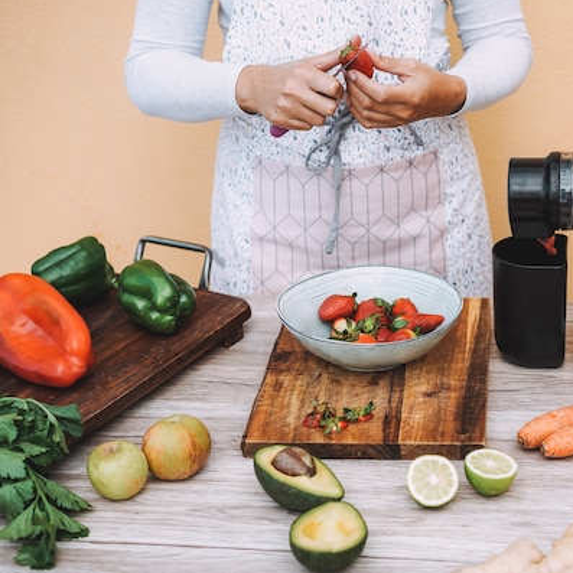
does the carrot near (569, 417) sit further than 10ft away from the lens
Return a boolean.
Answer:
False
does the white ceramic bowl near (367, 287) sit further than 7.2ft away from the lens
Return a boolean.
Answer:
False
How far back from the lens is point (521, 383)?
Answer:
5.3ft.
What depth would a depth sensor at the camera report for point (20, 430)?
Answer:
4.6ft.
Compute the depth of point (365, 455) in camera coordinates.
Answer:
4.8ft.
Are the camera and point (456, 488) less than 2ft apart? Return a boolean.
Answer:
False
